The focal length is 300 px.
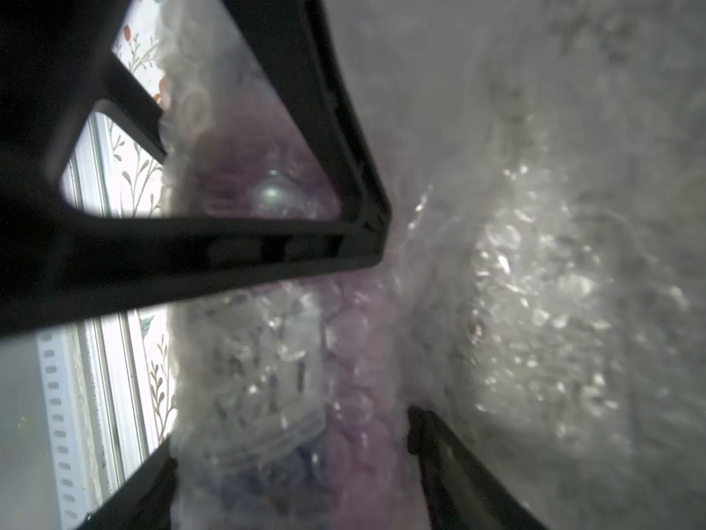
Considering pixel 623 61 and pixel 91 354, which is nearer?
pixel 623 61

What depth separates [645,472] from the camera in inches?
3.40

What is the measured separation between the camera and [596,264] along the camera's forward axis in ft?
0.286

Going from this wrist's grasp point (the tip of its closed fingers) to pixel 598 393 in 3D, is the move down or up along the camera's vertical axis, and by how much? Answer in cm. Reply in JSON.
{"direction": "up", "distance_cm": 1.7}

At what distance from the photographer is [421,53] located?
9.8cm

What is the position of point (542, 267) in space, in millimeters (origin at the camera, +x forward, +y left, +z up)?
(91, -52, -1)

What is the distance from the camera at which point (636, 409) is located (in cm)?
8.6

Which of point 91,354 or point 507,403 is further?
point 91,354

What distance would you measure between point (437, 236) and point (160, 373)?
0.156m

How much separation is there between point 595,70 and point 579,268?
0.157ft

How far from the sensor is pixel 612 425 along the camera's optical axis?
0.088 metres

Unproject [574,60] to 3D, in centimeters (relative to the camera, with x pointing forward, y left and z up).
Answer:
(8.6, -5.8, 5.0)

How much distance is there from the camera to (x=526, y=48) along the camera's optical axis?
0.089 m

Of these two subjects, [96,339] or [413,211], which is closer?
[413,211]

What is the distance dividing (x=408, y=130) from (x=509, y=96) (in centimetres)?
2.9

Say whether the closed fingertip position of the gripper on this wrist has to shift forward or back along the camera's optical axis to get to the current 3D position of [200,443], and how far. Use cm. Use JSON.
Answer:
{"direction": "back", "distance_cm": 2.1}

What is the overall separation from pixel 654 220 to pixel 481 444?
2.86 inches

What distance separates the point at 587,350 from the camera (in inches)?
3.50

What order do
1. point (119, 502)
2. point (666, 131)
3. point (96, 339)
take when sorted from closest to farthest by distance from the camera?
point (119, 502) → point (666, 131) → point (96, 339)

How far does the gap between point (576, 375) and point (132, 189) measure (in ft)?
0.676

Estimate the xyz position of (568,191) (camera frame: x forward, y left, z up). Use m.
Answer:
(0.088, -0.057, 0.018)

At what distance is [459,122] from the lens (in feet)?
0.315

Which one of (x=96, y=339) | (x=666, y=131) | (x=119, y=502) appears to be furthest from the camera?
(x=96, y=339)

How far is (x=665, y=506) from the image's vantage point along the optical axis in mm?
86

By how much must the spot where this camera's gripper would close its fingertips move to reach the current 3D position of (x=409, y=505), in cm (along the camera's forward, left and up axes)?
(0.4, -2.9, -2.2)

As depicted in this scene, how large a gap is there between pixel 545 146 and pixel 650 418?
7.0 centimetres

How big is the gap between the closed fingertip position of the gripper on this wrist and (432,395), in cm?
3.9
